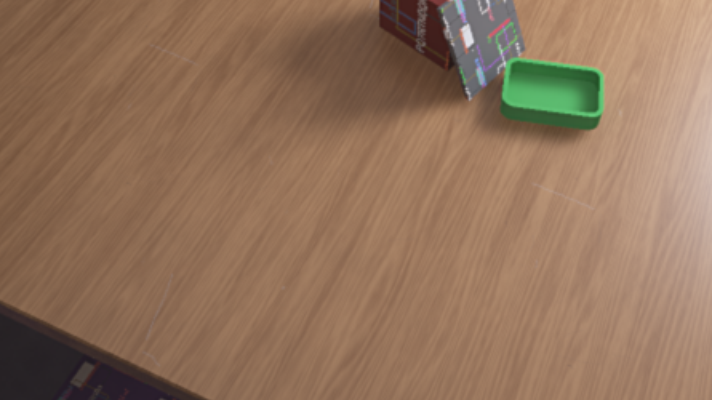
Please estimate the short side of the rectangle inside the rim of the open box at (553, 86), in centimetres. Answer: 5
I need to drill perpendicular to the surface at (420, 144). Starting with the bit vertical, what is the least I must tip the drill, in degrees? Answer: 0
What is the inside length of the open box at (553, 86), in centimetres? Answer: 8
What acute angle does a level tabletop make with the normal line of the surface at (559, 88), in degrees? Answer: 90
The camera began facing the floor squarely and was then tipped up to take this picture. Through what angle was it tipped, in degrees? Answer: 33
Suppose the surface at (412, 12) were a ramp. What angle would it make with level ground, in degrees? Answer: 90
